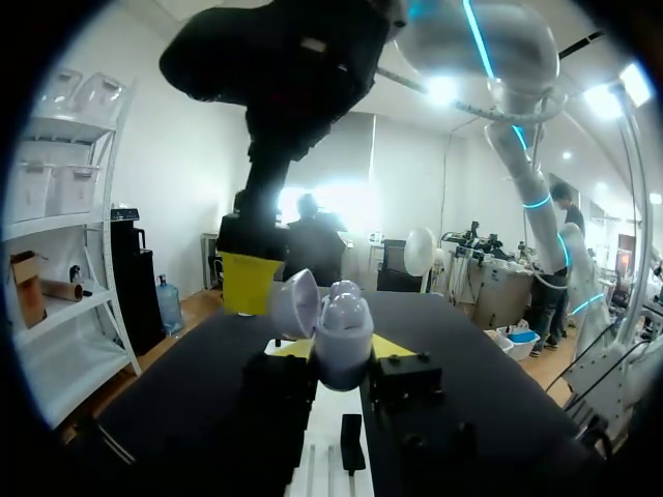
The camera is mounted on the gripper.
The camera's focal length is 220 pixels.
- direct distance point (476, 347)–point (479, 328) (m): 0.1
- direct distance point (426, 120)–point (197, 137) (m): 2.9
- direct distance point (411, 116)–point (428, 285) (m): 2.3
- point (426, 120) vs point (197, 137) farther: point (426, 120)
